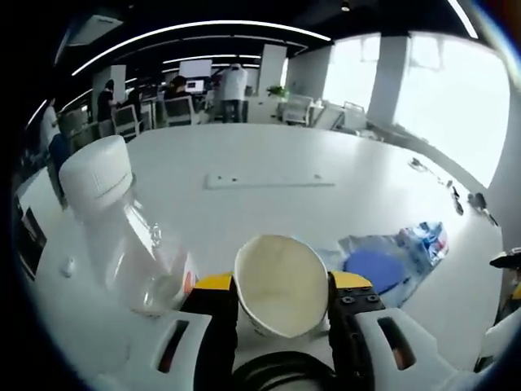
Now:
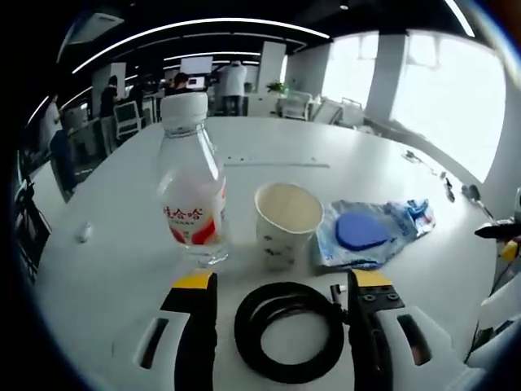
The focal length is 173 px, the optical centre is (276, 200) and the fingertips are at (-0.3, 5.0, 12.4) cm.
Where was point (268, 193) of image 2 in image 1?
[253, 251]
